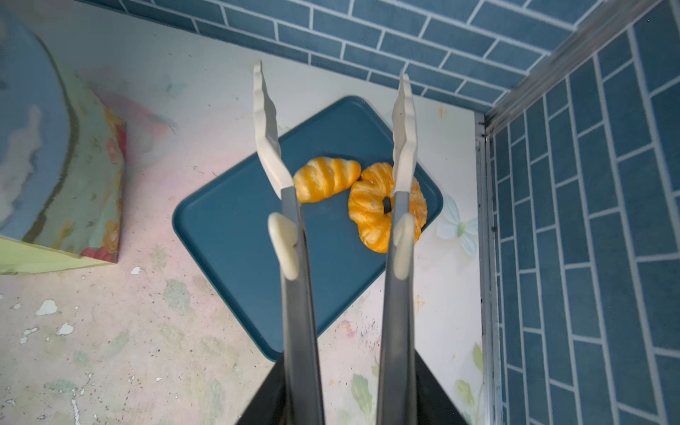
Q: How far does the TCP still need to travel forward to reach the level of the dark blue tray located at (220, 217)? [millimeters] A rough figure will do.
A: 270
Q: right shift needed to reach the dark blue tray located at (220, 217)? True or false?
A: false
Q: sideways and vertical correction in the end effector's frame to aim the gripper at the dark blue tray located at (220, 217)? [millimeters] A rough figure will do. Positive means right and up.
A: (-187, -70)
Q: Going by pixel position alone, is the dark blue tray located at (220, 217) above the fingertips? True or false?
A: true
